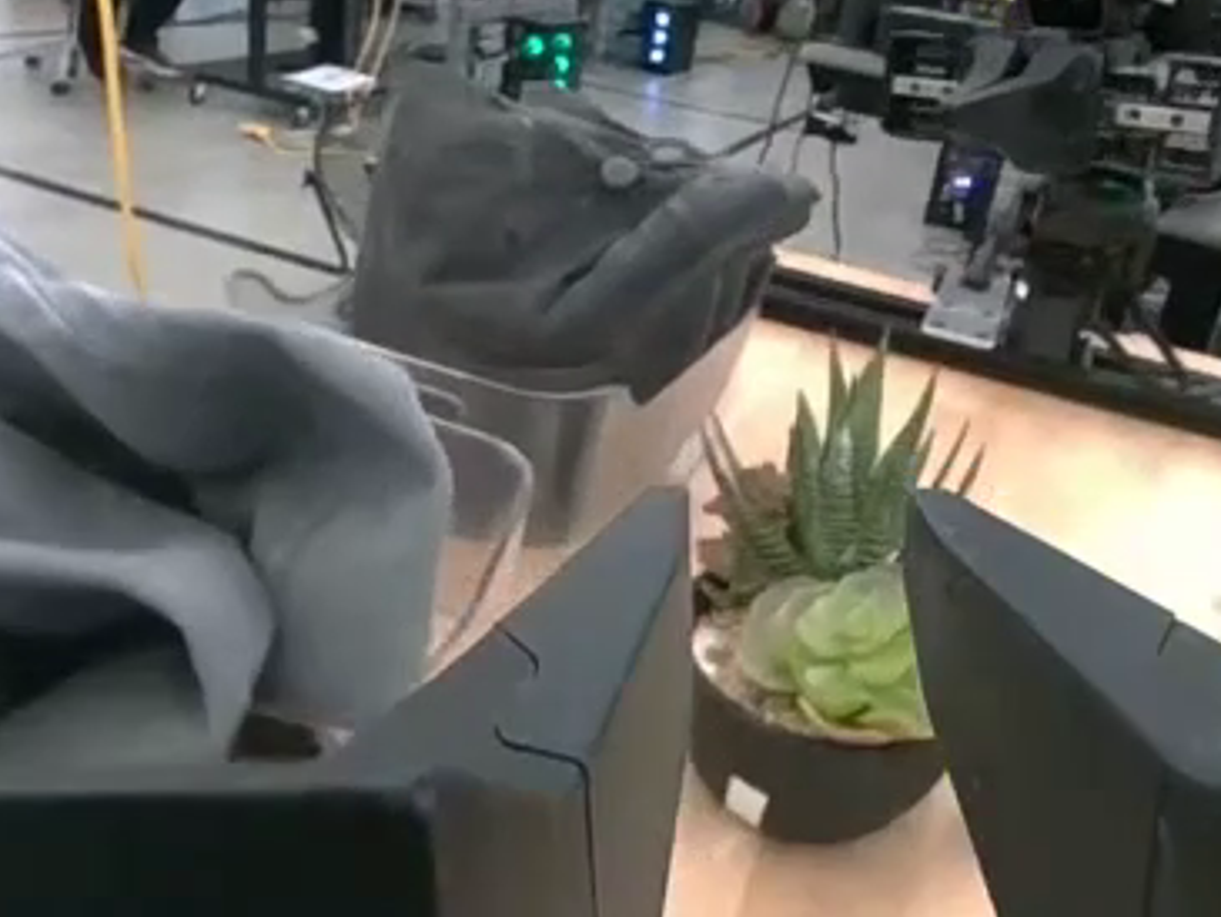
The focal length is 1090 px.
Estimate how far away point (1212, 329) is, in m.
1.078
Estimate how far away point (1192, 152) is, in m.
0.492
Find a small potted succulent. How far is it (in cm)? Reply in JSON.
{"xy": [814, 741], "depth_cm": 30.6}
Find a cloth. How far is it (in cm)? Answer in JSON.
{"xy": [25, 517], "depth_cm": 17.8}
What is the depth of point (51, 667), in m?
0.169
